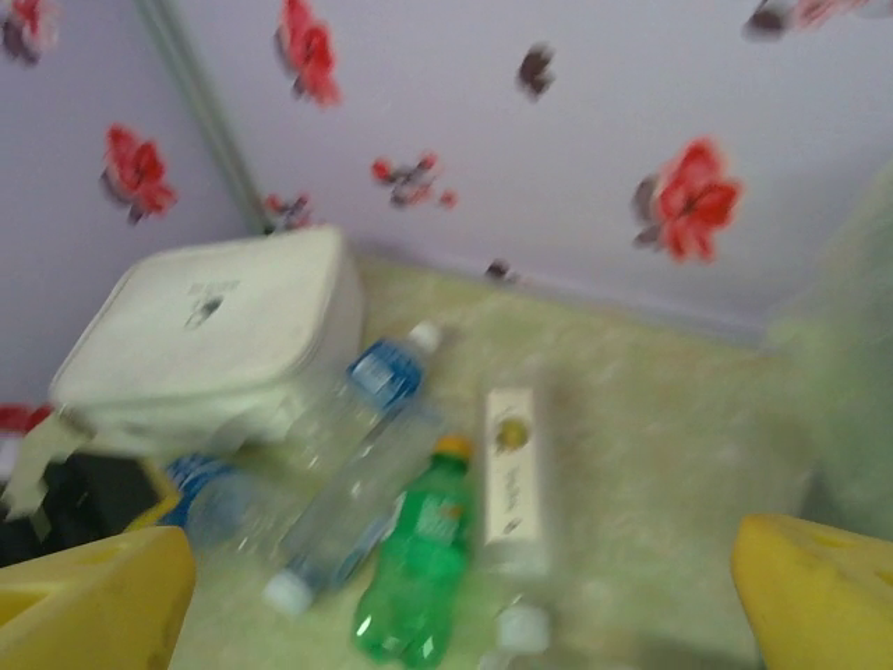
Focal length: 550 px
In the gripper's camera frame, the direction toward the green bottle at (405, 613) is down.
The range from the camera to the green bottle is 33 centimetres.
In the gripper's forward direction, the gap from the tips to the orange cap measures 28 centimetres.
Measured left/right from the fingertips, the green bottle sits 3 centimetres to the left.
